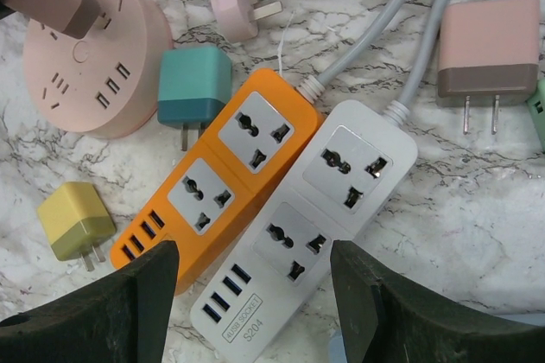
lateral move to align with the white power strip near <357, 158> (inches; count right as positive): 2
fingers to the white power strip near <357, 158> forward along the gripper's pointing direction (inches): 2
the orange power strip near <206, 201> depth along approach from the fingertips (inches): 2
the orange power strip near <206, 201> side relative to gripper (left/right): left
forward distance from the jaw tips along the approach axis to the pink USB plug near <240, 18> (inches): 5
